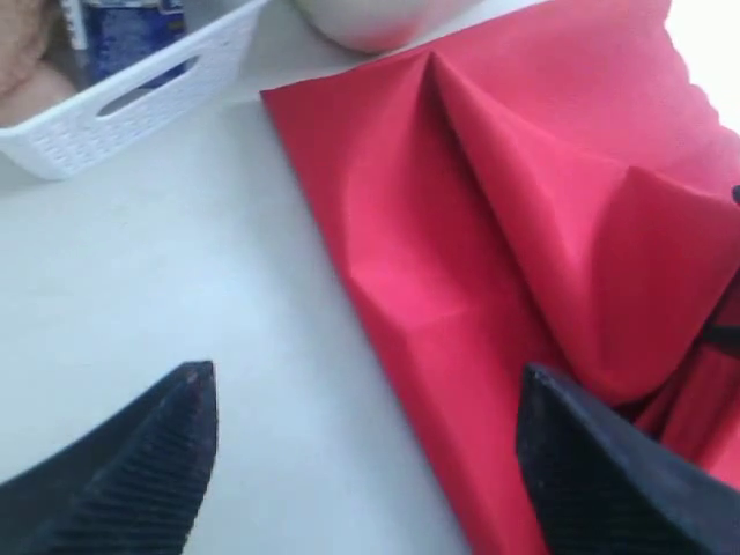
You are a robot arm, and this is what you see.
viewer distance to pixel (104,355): 28 cm
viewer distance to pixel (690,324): 30 cm
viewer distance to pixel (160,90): 26 cm
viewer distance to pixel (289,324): 31 cm
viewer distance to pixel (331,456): 30 cm
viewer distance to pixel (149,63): 23 cm
